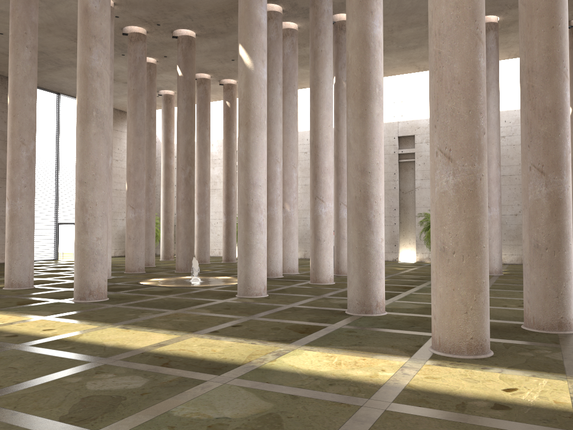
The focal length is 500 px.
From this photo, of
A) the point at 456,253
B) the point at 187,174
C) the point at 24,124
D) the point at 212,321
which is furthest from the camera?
the point at 187,174

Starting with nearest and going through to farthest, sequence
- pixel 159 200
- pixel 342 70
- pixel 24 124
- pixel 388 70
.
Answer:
pixel 24 124
pixel 342 70
pixel 388 70
pixel 159 200

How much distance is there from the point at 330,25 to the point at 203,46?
8725 millimetres

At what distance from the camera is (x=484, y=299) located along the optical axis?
22.7ft

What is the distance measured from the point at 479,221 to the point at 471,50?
2413mm

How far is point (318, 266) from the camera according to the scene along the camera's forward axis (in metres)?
16.5

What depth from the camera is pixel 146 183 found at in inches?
976

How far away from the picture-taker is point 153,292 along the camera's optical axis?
14219mm

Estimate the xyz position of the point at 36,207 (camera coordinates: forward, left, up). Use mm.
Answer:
(29891, 15050, 455)

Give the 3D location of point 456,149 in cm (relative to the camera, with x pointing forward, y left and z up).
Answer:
(694, -238, 91)

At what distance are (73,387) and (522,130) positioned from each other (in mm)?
8255

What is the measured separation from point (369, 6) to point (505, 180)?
62.6 feet

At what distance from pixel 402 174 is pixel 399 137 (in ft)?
7.26

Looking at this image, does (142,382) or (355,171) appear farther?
(355,171)

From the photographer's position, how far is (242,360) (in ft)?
21.8

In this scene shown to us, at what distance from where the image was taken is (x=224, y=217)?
2842 centimetres

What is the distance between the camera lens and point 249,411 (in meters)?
4.77

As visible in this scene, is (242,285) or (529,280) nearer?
(529,280)

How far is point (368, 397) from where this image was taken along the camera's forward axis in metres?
5.17

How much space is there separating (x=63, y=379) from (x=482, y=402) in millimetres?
4655

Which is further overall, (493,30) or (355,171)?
(493,30)

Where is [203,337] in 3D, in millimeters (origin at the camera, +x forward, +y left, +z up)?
(8146, 1364, -2007)

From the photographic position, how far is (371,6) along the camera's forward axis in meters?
10.5
